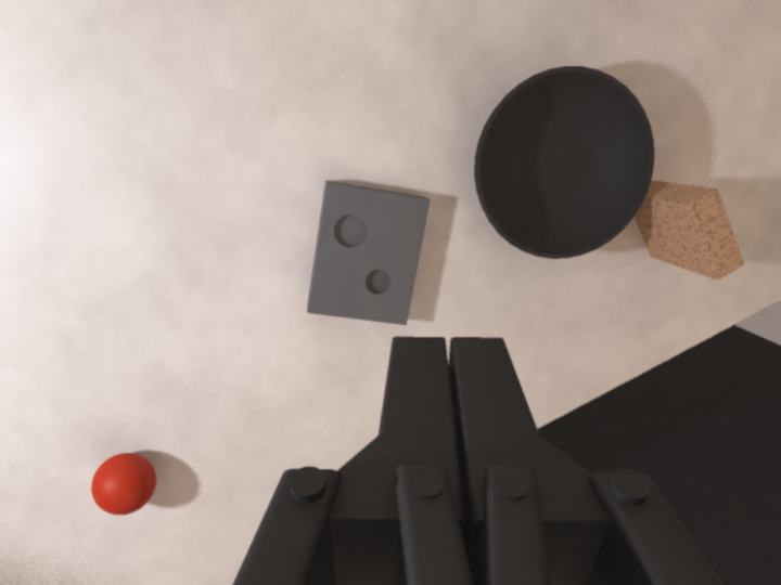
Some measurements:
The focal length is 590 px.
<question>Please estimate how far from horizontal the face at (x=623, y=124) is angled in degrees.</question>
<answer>59°.</answer>
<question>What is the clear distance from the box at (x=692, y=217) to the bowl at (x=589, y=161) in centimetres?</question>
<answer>0.7 cm.</answer>
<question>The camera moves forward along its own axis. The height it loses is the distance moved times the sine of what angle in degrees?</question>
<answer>73°.</answer>
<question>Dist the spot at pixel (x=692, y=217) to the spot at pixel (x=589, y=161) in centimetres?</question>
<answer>8.7 cm.</answer>
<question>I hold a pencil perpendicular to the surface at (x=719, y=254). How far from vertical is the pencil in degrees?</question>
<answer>0°.</answer>
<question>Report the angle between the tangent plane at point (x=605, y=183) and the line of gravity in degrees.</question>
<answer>46°.</answer>
